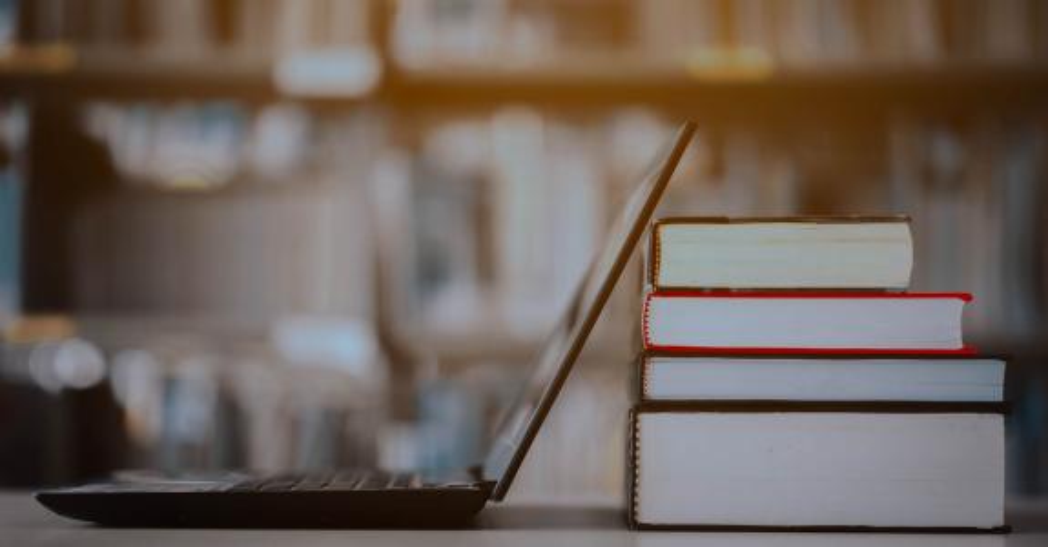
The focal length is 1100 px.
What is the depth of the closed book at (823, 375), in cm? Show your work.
Edge pixels: (641, 377), (1005, 377)
Actual size ≈ 23.2 cm
Size in pixels = 1005 - 641 = 364 px
Depth = focal length × actual size / size in pixels = 1100 × 23.2 / 364 = 70.1 cm
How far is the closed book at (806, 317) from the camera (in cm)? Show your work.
Edge pixels: (643, 321), (962, 321)
Actual size ≈ 20.7 cm
Size in pixels = 962 - 643 = 319 px
Depth = focal length × actual size / size in pixels = 1100 × 20.7 / 319 = 71.4 cm
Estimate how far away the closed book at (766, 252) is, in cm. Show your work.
Edge pixels: (650, 252), (914, 252)
Actual size ≈ 17.5 cm
Size in pixels = 914 - 650 = 264 px
Depth = focal length × actual size / size in pixels = 1100 × 17.5 / 264 = 72.9 cm
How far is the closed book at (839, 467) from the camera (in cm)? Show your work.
Edge pixels: (628, 467), (1005, 472)
Actual size ≈ 23.9 cm
Size in pixels = √((1005 - 628)² + (472 - 467)²) = 377 px
Depth = focal length × actual size / size in pixels = 1100 × 23.9 / 377 = 69.7 cm
